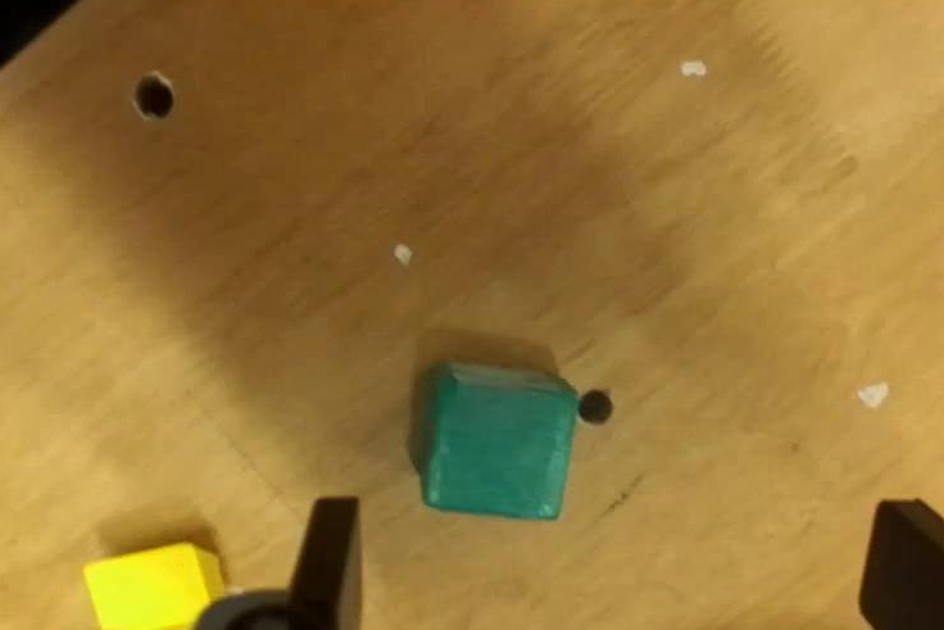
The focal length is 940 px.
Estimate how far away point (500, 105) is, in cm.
22.7
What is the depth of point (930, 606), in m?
0.141
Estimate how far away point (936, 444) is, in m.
0.259
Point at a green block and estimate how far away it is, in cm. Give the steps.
Location: (498, 426)
Opposite edges: (487, 514), (504, 368)
Size in pixels = √((504 − 487)² + (514 − 368)²) = 147 px
True size ≈ 3.5 cm
Depth = focal length × true size / size in pixels = 940 × 3.5 / 147 = 22.4 cm
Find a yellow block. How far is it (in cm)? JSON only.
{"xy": [157, 587], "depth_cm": 23.2}
